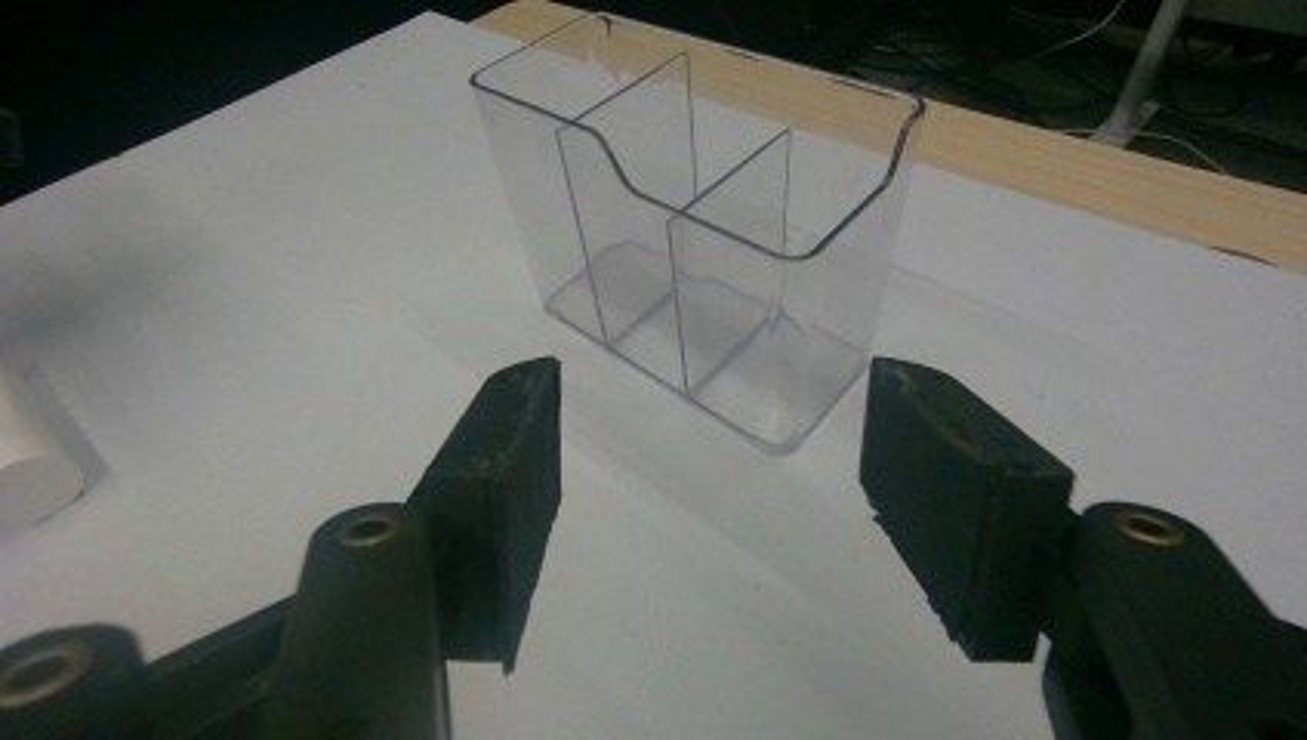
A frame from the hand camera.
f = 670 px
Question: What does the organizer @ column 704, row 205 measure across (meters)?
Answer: About 0.132 m

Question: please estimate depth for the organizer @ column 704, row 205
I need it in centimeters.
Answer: About 19.4 cm

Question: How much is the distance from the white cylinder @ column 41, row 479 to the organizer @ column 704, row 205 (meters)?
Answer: About 0.253 m

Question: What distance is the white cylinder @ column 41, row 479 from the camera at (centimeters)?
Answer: About 23.8 cm

